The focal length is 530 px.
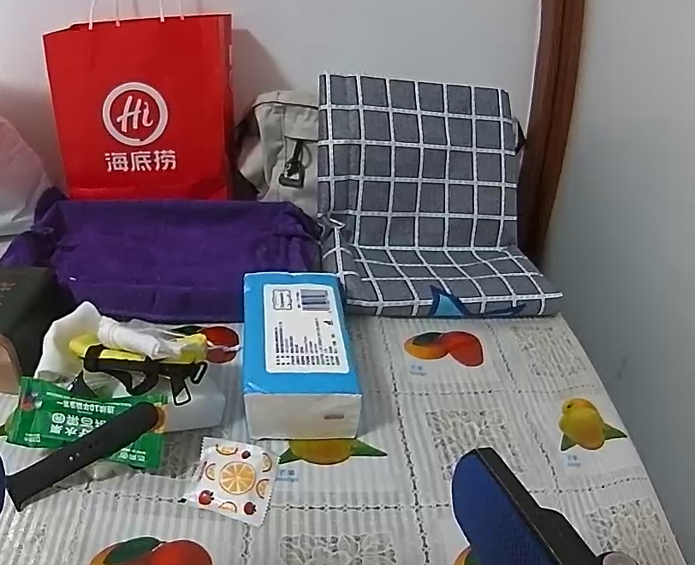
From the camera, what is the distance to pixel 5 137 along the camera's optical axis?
559 millimetres

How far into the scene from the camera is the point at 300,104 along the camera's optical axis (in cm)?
64.4

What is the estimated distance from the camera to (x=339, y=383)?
1.287 ft

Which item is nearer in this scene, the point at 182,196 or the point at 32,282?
the point at 32,282

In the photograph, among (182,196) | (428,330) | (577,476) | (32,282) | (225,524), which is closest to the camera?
(225,524)

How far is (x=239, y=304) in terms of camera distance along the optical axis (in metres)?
0.52

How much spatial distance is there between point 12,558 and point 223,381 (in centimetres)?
24.0

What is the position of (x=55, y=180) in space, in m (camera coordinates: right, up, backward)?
(-0.439, 0.162, -0.706)

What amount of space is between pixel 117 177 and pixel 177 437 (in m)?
0.41

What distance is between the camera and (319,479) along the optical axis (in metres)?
0.38

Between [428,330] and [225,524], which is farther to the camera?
[428,330]

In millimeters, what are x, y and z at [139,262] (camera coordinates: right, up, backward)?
(-246, 25, -594)

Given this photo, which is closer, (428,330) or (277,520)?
(277,520)

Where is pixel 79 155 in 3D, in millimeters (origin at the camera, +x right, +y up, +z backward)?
(-350, 175, -623)

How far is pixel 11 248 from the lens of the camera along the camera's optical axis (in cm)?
52.1

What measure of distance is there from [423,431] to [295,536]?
14.6cm

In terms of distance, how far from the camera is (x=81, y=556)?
29.0 cm

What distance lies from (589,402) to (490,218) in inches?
11.21

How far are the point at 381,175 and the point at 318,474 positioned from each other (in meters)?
0.37

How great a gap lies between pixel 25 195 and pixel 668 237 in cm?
82.8

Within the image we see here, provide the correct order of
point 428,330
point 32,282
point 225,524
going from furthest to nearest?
point 428,330 → point 32,282 → point 225,524

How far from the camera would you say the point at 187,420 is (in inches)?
15.35

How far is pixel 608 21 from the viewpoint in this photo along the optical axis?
61.9cm
